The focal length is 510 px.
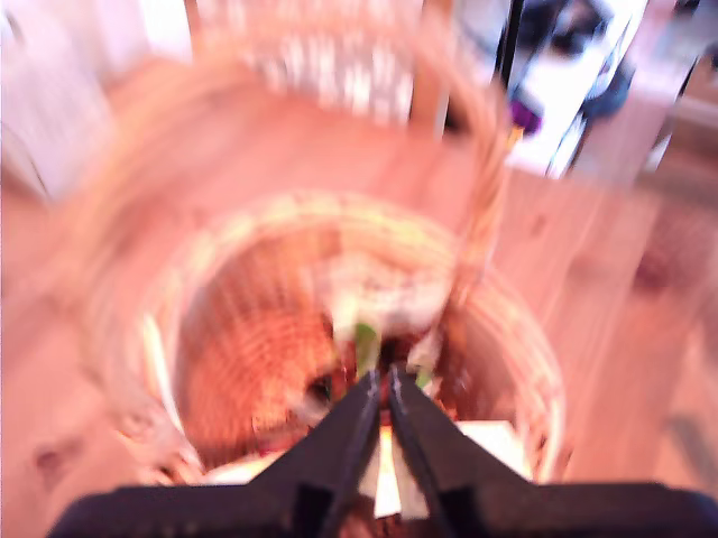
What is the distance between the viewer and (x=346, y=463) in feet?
0.281

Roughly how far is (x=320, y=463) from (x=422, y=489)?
0.70 inches

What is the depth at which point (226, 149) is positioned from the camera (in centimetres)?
53.6

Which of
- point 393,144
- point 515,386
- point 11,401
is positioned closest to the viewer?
point 515,386

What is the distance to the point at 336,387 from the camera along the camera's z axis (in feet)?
1.112

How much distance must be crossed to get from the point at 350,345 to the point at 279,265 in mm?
68

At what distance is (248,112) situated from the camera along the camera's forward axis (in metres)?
0.577

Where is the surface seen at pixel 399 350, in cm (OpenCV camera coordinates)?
(2.2, 5.0, 33.6)

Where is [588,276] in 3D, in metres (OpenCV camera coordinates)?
(0.178, 0.001, 0.408)

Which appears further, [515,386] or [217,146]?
[217,146]

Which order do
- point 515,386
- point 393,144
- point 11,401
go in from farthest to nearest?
point 393,144 > point 11,401 > point 515,386

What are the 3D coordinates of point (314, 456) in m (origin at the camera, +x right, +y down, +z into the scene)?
(-0.009, 0.031, 0.088)

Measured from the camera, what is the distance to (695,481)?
305 mm

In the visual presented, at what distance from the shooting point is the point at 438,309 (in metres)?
0.309

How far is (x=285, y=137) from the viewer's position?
0.544m

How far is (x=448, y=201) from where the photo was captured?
1.535ft

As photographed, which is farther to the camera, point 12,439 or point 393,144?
point 393,144

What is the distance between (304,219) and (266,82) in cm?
38.0

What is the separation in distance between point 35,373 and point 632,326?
1.446ft

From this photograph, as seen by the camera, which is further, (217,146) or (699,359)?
(217,146)

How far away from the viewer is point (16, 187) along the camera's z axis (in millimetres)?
511

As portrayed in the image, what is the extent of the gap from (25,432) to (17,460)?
0.020m

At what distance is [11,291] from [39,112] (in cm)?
15.2
